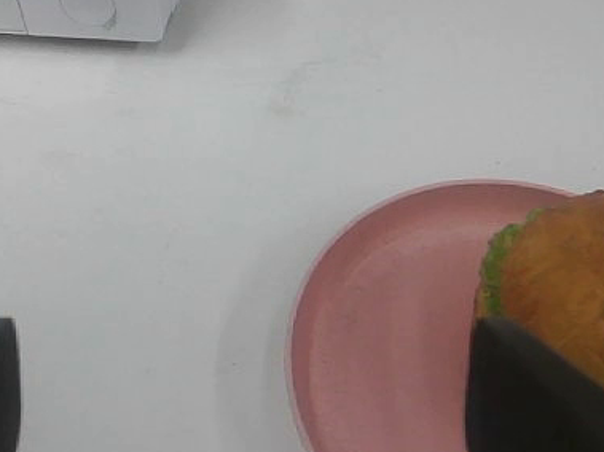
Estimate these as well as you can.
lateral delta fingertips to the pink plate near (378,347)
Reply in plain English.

Roughly 6.7 cm to the right.

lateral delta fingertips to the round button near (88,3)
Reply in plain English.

Roughly 9.3 cm to the left.

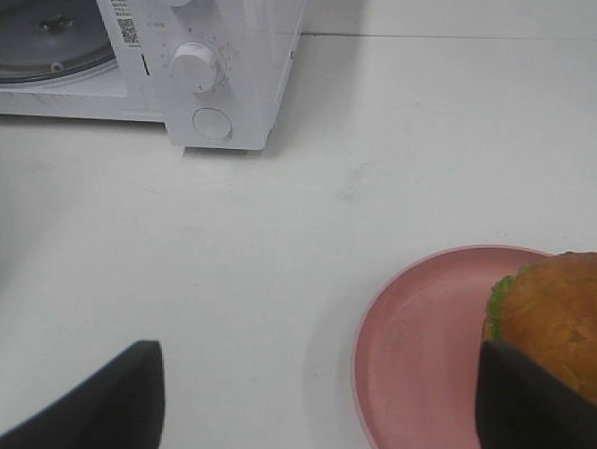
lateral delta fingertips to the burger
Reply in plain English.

Roughly 13.3 cm to the right.

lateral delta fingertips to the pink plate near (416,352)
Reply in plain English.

Roughly 7.0 cm to the right.

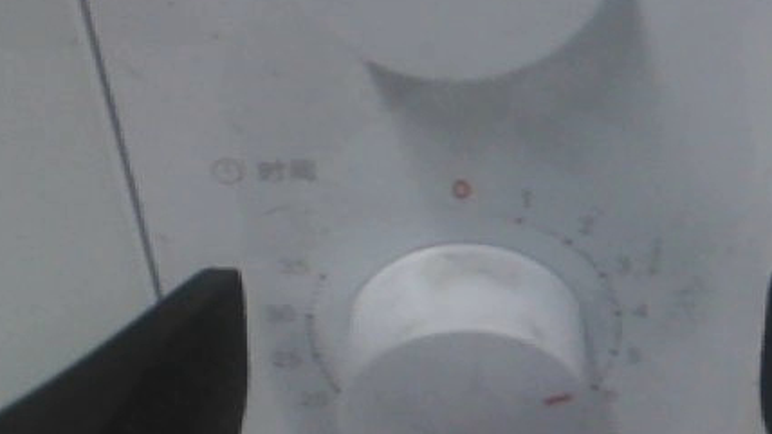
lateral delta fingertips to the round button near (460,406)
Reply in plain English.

Roughly 0.7 cm to the left.

